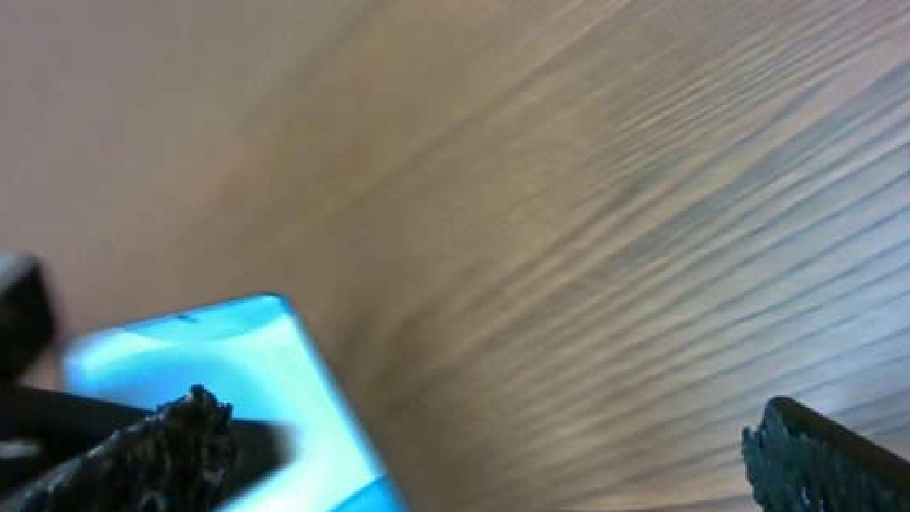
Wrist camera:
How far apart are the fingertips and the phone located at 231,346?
The gap is 12.5 cm.
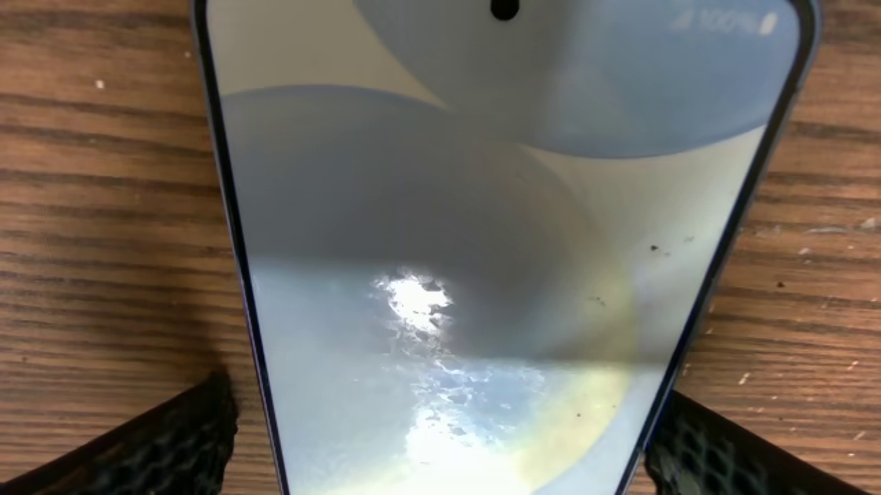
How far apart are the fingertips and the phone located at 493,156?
The gap is 5.6 cm.
